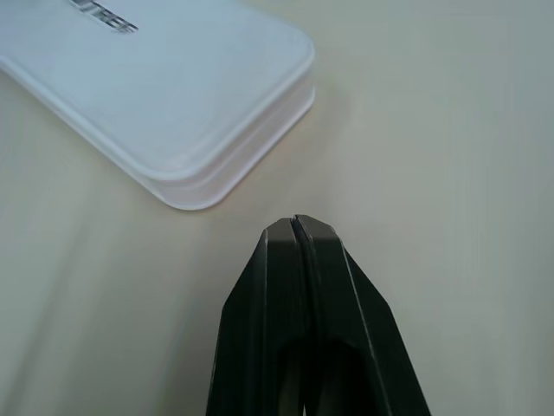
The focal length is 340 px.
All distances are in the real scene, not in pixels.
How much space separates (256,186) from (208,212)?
2.5 cm

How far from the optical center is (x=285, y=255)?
6.9 centimetres

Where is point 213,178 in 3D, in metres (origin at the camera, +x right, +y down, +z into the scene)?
(-0.023, -0.011, 0.133)

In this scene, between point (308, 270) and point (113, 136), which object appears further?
point (113, 136)

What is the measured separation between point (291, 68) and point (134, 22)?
0.259 feet

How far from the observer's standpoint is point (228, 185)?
0.481 feet

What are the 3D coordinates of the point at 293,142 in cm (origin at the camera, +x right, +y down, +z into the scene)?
(1.1, -3.2, 16.7)

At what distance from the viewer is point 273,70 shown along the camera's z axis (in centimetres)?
14.0

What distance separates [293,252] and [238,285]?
1.3 centimetres

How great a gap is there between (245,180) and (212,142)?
36mm

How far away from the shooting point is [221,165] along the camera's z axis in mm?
131

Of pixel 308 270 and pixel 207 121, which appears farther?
pixel 207 121

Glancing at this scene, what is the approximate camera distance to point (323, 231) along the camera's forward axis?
7.7cm

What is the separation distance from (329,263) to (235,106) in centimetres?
8.5

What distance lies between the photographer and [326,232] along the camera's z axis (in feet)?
0.250

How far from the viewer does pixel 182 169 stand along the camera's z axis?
4.72 inches

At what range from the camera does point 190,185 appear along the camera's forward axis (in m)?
0.127

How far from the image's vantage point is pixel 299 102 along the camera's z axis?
0.155 metres

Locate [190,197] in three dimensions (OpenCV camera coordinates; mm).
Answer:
(-32, -4, 136)
